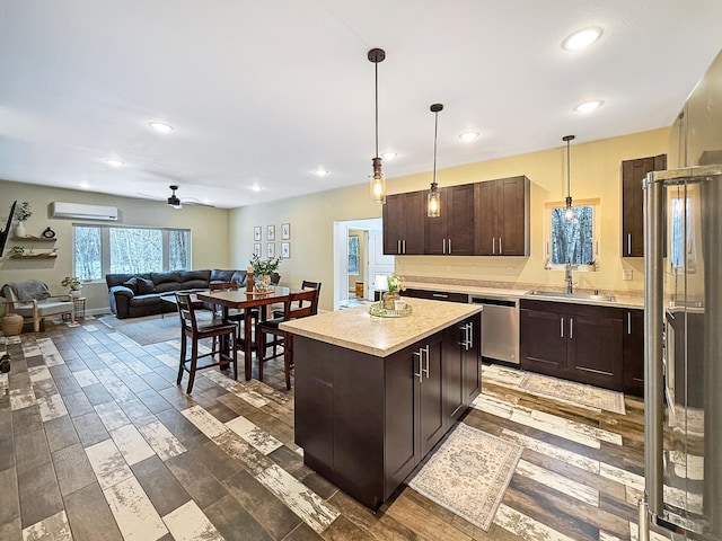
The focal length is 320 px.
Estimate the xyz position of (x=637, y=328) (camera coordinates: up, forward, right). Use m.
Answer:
(-0.56, 3.06, 2.68)

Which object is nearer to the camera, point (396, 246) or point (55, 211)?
point (396, 246)

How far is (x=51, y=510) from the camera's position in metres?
1.77

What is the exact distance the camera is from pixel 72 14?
1.79 m

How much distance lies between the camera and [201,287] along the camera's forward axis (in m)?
8.19

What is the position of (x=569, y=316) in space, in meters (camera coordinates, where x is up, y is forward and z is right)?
(-0.49, 3.41, 2.25)

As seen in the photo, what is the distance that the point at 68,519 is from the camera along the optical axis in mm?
1711

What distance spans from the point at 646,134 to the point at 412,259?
322cm

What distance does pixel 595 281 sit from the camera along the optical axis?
376 cm

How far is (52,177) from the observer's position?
5.61 metres

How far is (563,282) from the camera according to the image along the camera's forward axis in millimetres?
3951

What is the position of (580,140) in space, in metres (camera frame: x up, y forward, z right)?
(1.52, 3.69, 2.56)

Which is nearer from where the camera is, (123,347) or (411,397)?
(411,397)

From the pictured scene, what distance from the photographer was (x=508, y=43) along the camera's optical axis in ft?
6.66

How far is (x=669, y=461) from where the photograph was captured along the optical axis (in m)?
0.82

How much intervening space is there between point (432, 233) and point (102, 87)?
3.85 meters

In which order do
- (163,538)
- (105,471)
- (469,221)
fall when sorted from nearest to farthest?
(163,538)
(105,471)
(469,221)

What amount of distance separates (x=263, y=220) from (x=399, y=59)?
6.69m

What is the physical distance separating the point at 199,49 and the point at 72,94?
1484 mm

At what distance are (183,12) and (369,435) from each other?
2578 millimetres

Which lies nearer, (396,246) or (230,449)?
(230,449)

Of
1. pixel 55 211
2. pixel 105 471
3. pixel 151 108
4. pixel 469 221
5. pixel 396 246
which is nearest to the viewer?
pixel 105 471

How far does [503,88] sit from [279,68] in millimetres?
1785
